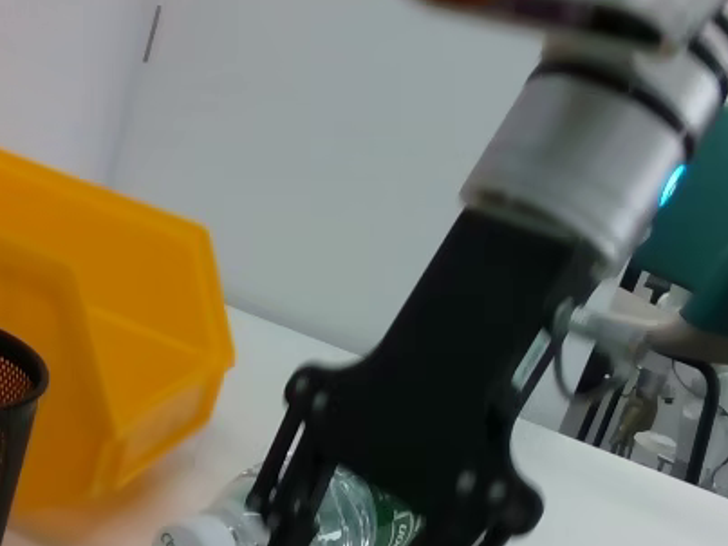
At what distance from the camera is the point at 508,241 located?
1.140 feet

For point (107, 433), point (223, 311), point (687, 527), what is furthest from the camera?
point (687, 527)

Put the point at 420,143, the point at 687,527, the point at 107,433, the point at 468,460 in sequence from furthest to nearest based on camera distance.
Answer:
the point at 420,143, the point at 687,527, the point at 107,433, the point at 468,460

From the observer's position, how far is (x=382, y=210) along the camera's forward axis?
0.856 metres

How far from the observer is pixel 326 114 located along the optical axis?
2.793 ft

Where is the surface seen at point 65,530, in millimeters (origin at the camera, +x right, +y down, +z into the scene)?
(-129, 112, 467)

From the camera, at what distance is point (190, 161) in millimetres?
878

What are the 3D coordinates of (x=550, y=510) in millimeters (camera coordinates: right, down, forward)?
(113, 145, 674)

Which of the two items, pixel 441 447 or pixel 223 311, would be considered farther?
pixel 223 311

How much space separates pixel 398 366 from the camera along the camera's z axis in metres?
0.349

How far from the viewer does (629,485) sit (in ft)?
2.517

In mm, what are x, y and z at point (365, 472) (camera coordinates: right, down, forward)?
(1, 63, 346)

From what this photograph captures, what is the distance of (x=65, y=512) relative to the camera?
0.482m

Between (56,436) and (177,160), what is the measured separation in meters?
0.463

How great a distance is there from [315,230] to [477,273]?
52.8 centimetres

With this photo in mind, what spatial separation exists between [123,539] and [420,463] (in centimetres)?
19.3

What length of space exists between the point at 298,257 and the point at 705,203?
3.536 feet

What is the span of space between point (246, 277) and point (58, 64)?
233 millimetres

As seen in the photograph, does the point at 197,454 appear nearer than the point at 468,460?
No

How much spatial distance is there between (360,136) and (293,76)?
6.9 centimetres

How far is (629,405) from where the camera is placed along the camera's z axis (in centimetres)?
235.5

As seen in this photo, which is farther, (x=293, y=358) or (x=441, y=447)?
(x=293, y=358)

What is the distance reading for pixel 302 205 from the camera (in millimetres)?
868
